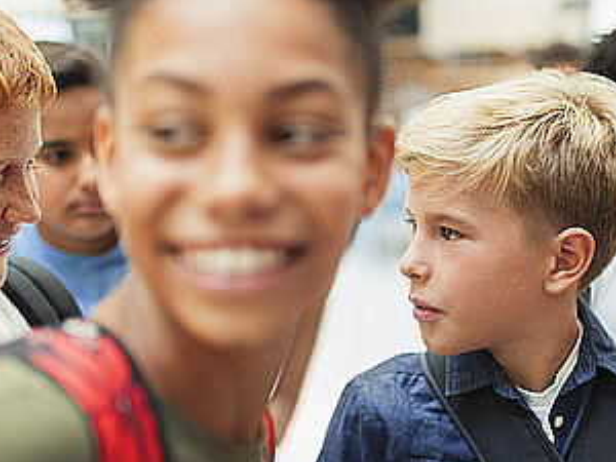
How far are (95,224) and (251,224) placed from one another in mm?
1580

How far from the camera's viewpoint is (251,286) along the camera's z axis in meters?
0.79

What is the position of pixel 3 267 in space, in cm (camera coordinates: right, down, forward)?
(-40, 5, 149)

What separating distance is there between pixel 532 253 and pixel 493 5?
13753mm

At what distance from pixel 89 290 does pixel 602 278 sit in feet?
3.41

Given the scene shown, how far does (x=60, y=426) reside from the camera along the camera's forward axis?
0.68 meters

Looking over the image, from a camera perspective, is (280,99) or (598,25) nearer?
(280,99)

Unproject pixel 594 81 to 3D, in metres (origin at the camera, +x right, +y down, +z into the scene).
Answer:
(0.41, -0.22, 1.64)

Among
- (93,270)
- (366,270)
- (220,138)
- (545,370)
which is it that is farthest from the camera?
(366,270)

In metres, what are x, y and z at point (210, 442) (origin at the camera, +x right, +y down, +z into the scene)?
(-0.07, 0.15, 0.82)

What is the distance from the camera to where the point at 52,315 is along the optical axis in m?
1.58

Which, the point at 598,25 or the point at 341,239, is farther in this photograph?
the point at 598,25

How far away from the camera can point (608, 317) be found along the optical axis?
224 centimetres

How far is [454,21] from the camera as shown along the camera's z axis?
14.7 metres

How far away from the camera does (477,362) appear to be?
1.48 meters

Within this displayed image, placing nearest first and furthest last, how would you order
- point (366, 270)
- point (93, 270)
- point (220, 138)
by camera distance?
point (220, 138), point (93, 270), point (366, 270)

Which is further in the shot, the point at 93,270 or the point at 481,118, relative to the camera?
the point at 93,270

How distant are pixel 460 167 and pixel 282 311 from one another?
73 centimetres

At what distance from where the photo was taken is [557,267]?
152 centimetres

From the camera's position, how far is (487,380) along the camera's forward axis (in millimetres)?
1455

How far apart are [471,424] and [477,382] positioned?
6 cm

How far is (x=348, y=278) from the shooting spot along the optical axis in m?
8.80

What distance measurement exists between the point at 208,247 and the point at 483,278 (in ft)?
2.53
